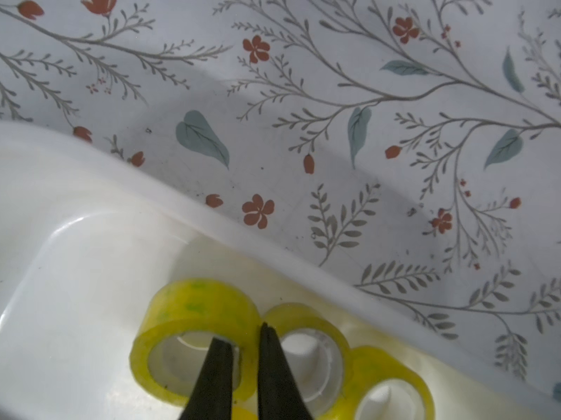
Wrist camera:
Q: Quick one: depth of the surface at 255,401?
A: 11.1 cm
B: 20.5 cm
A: A
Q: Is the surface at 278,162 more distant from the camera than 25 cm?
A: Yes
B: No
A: B
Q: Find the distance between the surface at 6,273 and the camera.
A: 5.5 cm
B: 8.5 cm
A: B
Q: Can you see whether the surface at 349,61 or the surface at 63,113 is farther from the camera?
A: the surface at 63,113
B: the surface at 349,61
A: B
